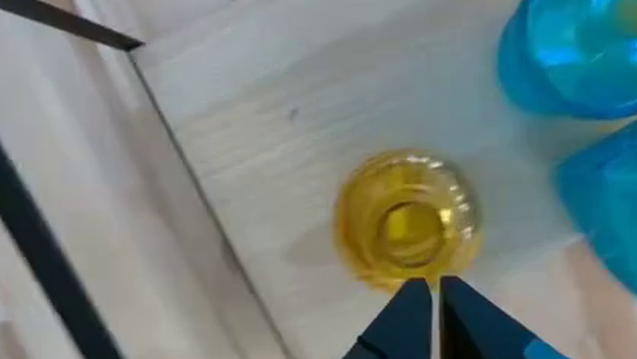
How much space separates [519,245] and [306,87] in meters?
0.14

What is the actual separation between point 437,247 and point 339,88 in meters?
0.12

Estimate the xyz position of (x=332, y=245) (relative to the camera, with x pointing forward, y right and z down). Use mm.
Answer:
(274, 9, 37)

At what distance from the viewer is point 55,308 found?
0.470ft

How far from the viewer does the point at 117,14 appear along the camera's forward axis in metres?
0.33

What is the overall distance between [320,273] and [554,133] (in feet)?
0.49

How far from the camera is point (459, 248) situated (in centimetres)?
18.5

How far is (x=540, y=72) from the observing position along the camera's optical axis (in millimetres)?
181

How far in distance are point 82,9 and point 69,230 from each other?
0.14 metres

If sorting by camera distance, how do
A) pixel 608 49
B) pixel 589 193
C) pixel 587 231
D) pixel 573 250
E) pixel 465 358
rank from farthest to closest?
1. pixel 573 250
2. pixel 587 231
3. pixel 589 193
4. pixel 608 49
5. pixel 465 358

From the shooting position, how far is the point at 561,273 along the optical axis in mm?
304

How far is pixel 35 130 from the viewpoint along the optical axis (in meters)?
0.34

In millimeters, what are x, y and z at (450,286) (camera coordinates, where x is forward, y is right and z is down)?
(95, 27, 21)

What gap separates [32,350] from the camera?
34.8cm

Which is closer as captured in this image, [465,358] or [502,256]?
[465,358]

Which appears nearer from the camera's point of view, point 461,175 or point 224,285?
point 461,175

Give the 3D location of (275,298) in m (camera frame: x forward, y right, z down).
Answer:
(0.280, -0.023, 0.068)

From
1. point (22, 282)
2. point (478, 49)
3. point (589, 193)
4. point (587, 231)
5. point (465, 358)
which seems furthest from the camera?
point (22, 282)

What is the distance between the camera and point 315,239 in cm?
27.5

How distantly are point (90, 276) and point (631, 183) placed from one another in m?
0.32

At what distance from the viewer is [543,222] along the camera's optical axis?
0.26m
